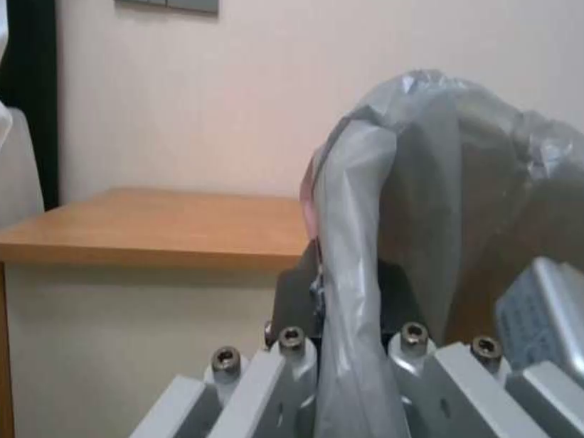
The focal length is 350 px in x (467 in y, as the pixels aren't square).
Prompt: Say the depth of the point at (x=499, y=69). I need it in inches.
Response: 28.0

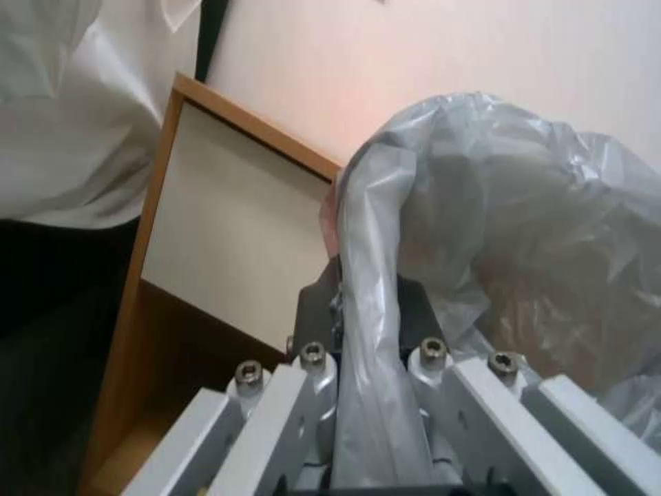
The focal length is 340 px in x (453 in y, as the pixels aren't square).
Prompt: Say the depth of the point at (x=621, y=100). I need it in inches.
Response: 25.5

